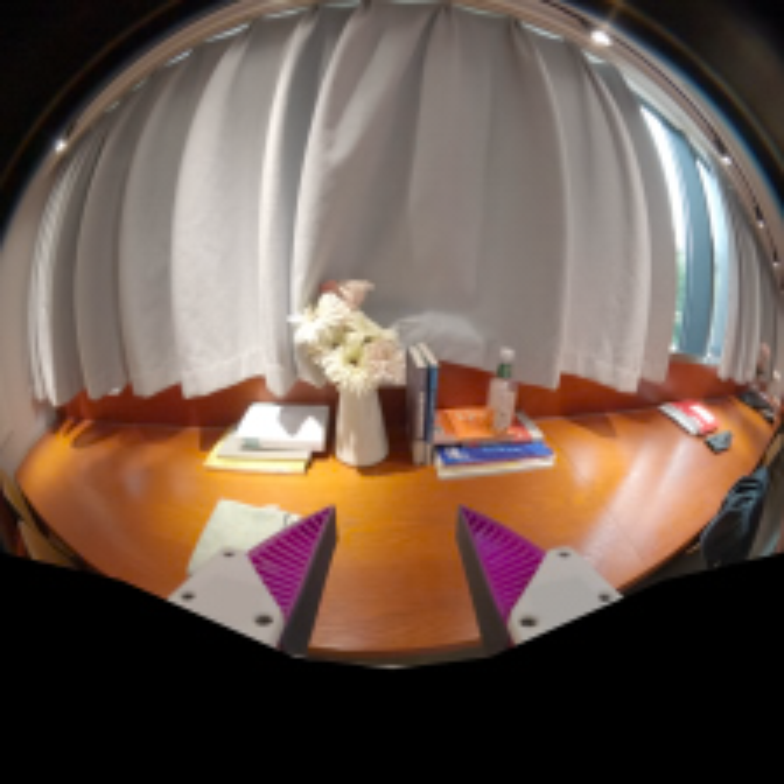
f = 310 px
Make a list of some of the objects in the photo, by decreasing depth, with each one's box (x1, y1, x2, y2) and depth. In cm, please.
- orange book: [434, 406, 542, 444]; 75.6 cm
- white book: [238, 402, 329, 452]; 72.3 cm
- white book: [214, 427, 312, 462]; 70.6 cm
- blue book: [438, 441, 553, 466]; 69.0 cm
- white vase: [336, 392, 388, 466]; 67.8 cm
- clear bottle: [486, 346, 518, 434]; 67.8 cm
- yellow book: [203, 427, 312, 472]; 67.5 cm
- upright book: [406, 346, 427, 466]; 64.6 cm
- white flower: [315, 294, 354, 329]; 56.2 cm
- white flower: [322, 346, 378, 396]; 54.6 cm
- folded light green cloth: [189, 500, 298, 574]; 49.4 cm

